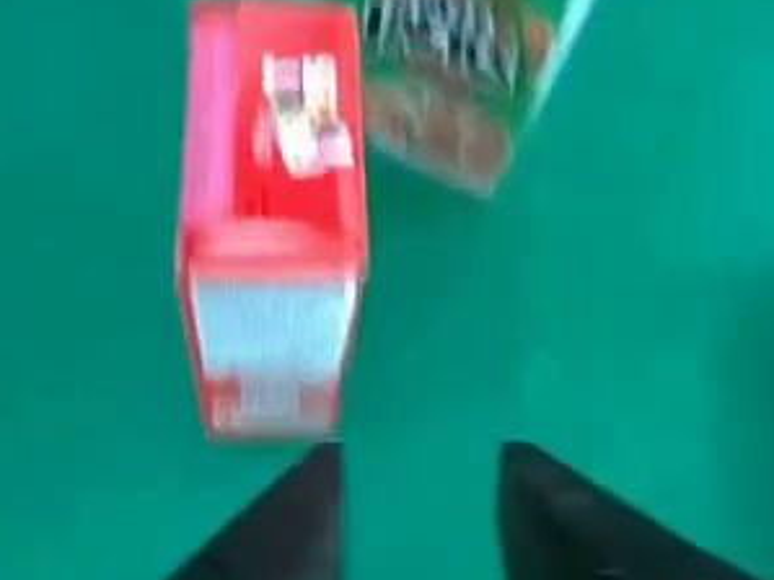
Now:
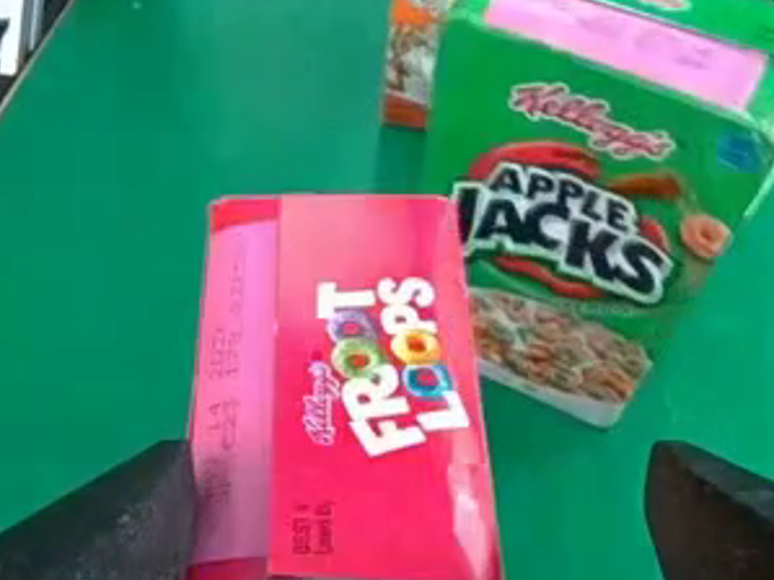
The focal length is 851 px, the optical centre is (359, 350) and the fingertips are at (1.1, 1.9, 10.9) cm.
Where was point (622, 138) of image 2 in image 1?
out of view
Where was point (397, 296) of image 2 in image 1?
[312, 67]
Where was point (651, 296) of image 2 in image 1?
[507, 89]
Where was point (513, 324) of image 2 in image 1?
[414, 112]
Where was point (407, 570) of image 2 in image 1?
[303, 218]
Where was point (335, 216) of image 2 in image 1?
[276, 15]
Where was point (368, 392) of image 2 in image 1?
[293, 131]
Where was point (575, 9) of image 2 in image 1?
out of view
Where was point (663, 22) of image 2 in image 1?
out of view
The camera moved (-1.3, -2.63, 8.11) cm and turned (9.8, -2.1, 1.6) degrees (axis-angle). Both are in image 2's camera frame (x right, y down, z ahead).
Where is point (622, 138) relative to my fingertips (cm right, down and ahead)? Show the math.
Match in image 1: out of view, so can't triangulate
Depth by eye ≈ 17.2 cm
Right of the camera = (x - centre x) * depth / focal length = (622 - 359) * 17.2 / 851 = 5.3 cm
Down from the camera = (y - centre y) * depth / focal length = (138 - 350) * 17.2 / 851 = -4.3 cm
Offset = (right, down, depth) - fingertips = (5.3, -4.3, 17.2) - (1.1, 1.9, 10.9) = (4.2, -6.2, 6.3) cm
Between the fingers? no
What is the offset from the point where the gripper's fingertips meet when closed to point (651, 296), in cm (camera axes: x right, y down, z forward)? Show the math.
Match in image 1: (507, 89)
Lens distortion: small
Corrected for the turn = (507, 89) rotated by (-9.8, 2.1, -1.6) degrees = (528, 236)
Parallax in x = 528 - 651 = -123 px
Pixels from centre = 528 - 359 = 169 px
Depth = (focal length * move right - pixels from centre * move ahead) / parallax = (851 * (-1.3) - 169 * 8.11) / (-123) = (-1106.3 - 1370.59) / (-123) = -2476.89 / (-123) = 20.1 cm
Right of the camera = (x - centre x) * depth / focal length = (651 - 359) * 20.1 / 851 = 6.9 cm
Down from the camera = (y - centre y) * depth / focal length = (296 - 350) * 20.1 / 851 = -1.3 cm
Offset = (right, down, depth) - fingertips = (6.9, -1.3, 20.1) - (1.1, 1.9, 10.9) = (5.8, -3.2, 9.2) cm
Between the fingers? no
